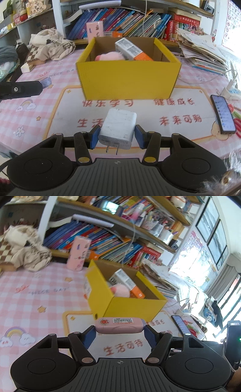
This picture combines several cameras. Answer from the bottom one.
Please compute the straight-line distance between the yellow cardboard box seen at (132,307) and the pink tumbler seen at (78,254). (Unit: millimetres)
347
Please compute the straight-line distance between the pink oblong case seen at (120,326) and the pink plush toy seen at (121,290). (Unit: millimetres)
195
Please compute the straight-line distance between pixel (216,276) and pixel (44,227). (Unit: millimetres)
3895
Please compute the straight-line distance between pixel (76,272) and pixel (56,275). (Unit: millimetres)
108
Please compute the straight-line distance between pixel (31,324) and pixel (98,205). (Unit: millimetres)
602
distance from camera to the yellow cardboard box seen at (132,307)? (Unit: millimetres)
307
